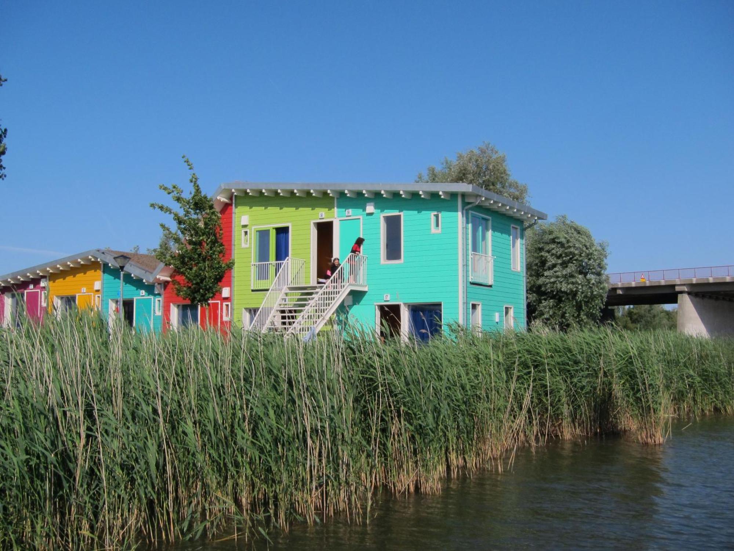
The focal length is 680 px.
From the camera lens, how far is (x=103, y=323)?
8961mm

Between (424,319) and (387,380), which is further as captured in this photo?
(424,319)

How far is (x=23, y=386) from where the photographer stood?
21.4ft

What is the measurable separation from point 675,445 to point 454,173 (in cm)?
3138

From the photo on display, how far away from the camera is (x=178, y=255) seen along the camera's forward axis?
68.9 feet

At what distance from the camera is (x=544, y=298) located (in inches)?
1271

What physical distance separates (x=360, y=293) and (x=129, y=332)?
42.8ft

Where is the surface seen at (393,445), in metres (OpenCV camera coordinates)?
(0.37, 2.35, 9.46)

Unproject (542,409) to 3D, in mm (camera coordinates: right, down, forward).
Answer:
(3492, 2668, 13617)

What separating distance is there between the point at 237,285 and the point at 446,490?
1498cm

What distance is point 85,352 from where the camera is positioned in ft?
23.9

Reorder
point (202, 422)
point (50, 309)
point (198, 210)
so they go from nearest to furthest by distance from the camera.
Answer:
point (202, 422), point (50, 309), point (198, 210)

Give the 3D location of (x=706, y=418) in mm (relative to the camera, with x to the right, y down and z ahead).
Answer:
(8448, 3555, 17031)

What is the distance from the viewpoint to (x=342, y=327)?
970cm

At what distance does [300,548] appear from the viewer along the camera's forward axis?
744 cm

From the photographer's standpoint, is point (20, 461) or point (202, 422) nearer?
point (20, 461)

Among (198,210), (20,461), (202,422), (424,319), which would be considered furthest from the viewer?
(198,210)

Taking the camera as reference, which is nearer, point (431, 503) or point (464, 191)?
point (431, 503)

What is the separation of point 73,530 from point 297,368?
3059mm

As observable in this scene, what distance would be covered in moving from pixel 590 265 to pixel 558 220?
8.71ft

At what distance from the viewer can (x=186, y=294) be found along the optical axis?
2103 cm

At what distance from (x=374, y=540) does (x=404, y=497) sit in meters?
1.73

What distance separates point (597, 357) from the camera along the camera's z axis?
14039 mm
